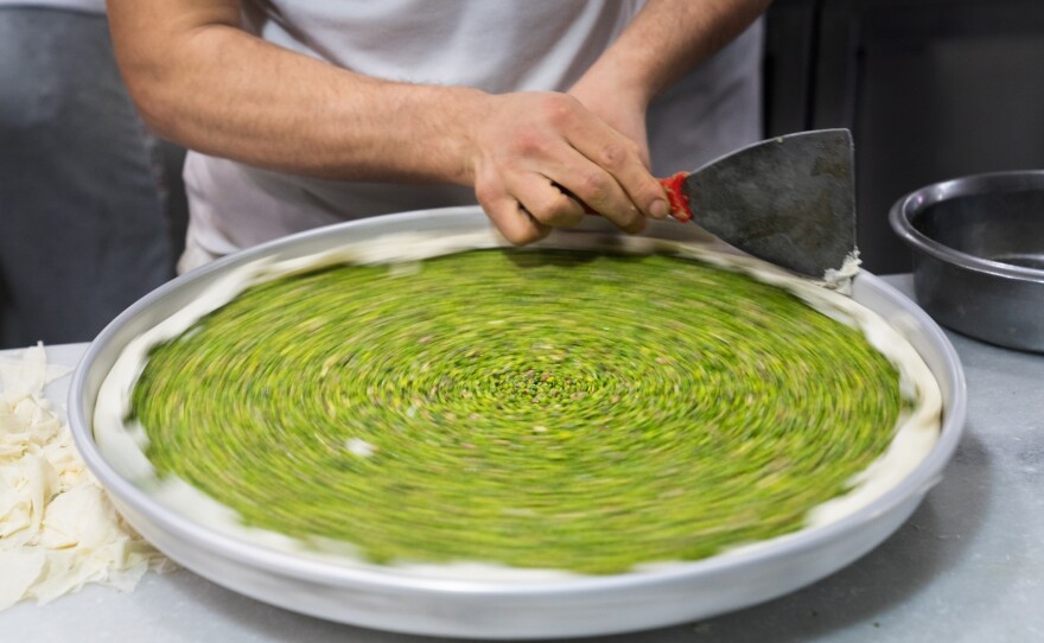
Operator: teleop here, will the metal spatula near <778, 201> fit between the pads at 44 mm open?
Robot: Nope
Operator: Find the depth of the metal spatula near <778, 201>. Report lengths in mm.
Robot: About 1116 mm from the camera.
